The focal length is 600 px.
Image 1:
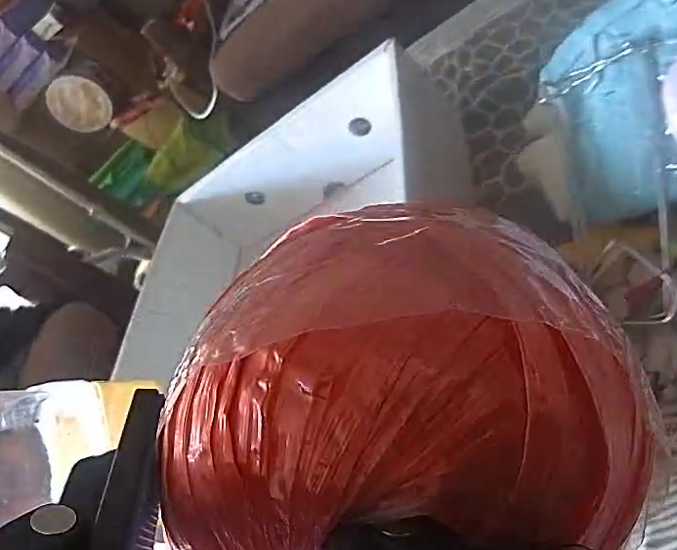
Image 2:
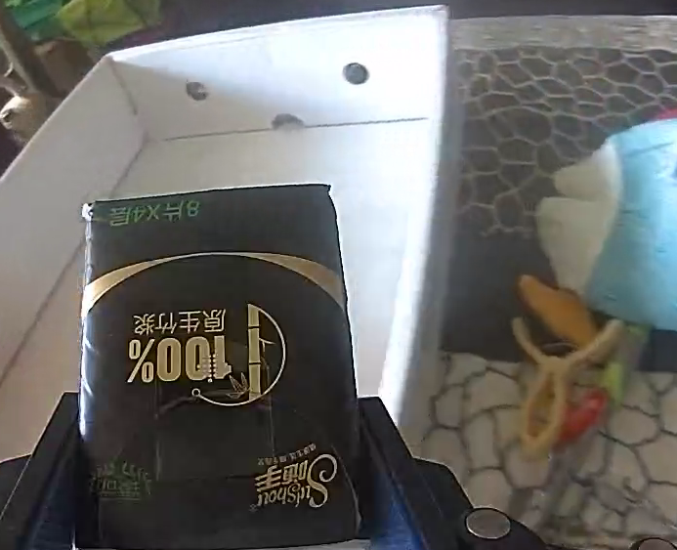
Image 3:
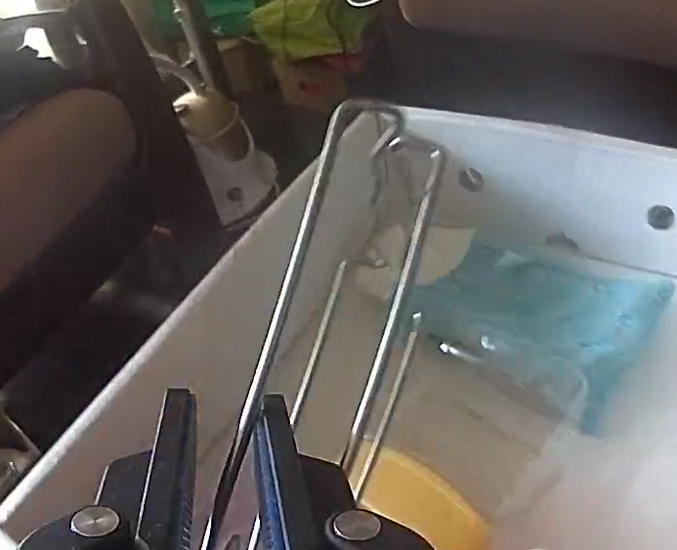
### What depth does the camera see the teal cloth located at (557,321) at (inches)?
Approx. 15.0 inches

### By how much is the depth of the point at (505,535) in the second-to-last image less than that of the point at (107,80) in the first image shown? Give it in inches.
66.5 inches

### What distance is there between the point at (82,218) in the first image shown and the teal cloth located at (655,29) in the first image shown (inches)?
Approx. 72.7 inches

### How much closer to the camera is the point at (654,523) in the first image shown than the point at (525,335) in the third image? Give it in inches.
3.9 inches

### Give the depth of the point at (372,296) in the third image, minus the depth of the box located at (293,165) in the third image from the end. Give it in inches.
-5.8 inches

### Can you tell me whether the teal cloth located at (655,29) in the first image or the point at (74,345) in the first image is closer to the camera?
The teal cloth located at (655,29) in the first image

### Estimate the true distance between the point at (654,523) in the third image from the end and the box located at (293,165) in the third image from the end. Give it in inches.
Approx. 18.3 inches

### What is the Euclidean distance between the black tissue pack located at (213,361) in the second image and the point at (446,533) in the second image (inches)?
Approx. 2.0 inches

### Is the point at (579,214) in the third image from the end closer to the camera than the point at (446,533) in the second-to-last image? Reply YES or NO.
NO

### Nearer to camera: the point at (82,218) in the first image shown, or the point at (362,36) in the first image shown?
The point at (362,36) in the first image shown

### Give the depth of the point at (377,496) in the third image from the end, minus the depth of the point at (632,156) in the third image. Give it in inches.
-11.1 inches

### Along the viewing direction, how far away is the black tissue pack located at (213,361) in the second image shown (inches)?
Approx. 4.1 inches

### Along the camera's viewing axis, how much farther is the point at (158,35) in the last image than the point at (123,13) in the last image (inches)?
Approx. 24.7 inches

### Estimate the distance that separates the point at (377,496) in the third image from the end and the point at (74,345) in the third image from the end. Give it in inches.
Approx. 42.6 inches

